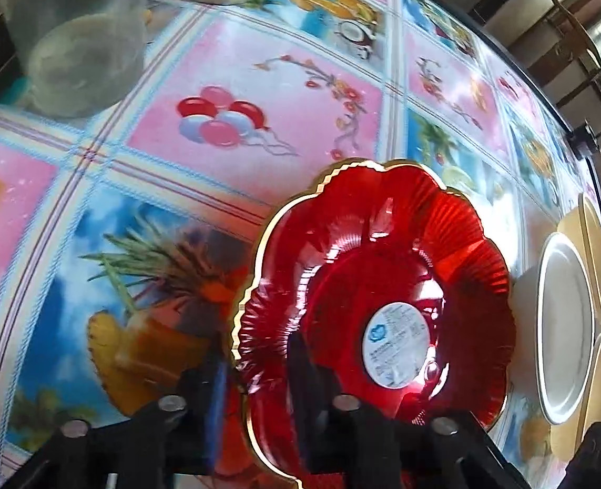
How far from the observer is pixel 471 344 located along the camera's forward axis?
0.521ft

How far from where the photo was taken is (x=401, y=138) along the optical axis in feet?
0.670

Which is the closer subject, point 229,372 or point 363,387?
point 229,372

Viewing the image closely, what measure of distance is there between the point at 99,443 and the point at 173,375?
5.9 centimetres

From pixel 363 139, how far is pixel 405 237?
0.220 ft

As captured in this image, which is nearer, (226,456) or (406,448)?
(406,448)

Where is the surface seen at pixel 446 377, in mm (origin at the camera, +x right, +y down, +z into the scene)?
(83, 72, 156)

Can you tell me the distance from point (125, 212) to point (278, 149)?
8.2cm

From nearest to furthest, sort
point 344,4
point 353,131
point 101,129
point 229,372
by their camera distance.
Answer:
point 229,372
point 101,129
point 353,131
point 344,4

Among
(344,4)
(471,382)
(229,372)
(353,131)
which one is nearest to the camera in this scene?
(229,372)

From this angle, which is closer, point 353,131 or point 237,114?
point 237,114

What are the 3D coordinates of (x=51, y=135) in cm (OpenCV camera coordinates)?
(-11.9, -5.6, 11.7)

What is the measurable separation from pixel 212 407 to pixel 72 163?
0.404 feet

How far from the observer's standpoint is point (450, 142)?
0.748ft

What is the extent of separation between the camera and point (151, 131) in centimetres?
13.9

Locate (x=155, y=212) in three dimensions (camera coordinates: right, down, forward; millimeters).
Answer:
(-62, -14, 130)

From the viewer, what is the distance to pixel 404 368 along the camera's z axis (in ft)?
0.504

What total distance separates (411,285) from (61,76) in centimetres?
20.3

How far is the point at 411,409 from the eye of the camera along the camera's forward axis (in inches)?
5.81

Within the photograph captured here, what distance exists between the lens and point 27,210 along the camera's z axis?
10.5cm

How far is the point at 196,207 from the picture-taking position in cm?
13.7

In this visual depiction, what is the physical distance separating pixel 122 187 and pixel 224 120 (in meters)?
0.063

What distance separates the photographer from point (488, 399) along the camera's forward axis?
0.141 meters
